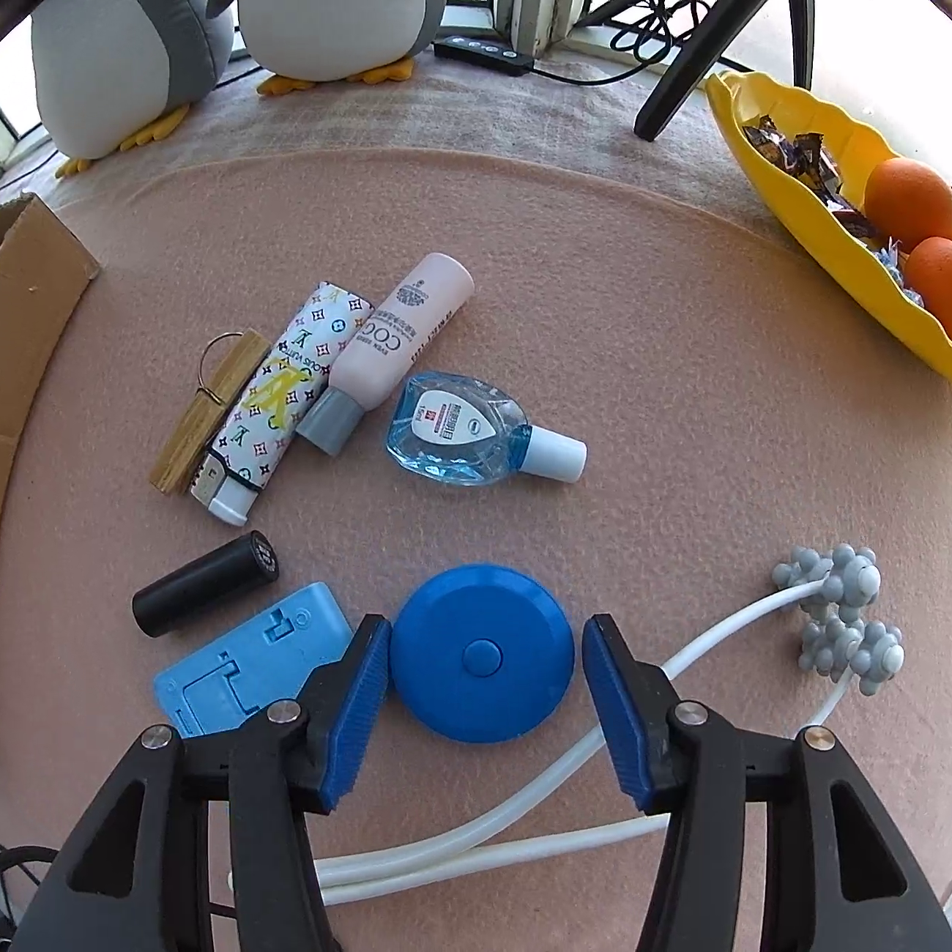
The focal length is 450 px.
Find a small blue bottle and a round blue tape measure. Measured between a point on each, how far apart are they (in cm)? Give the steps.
Small blue bottle: pixel (457, 431), depth ≈ 11.9 cm
Round blue tape measure: pixel (482, 646), depth ≈ 10.8 cm
Difference in the image plane ≈ 5.5 cm
Depth difference = 11.9 - 10.8 = 1.1 cm
Total distance = √(difference in the image plane² + depth difference²) = √(5.5² + 1.1²) = 5.6 cm
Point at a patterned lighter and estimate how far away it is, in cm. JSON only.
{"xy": [246, 451], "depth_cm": 12.1}
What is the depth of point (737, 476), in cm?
13.9
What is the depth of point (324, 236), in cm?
14.7
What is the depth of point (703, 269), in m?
0.15
